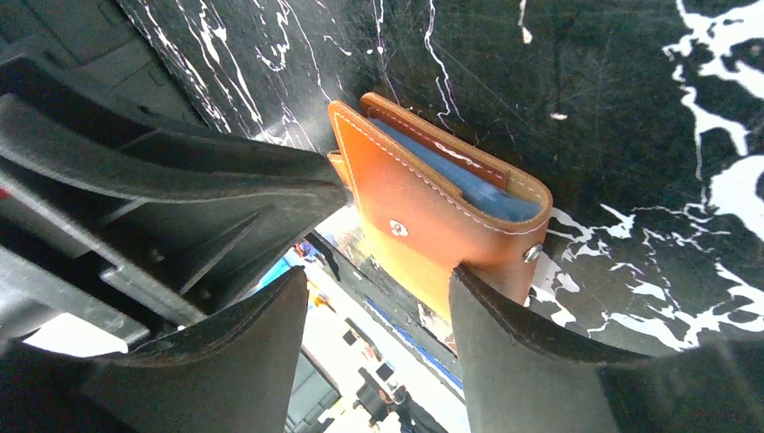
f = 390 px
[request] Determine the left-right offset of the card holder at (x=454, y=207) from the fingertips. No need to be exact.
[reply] 2 centimetres right.
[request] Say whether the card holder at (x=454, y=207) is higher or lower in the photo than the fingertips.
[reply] Higher.
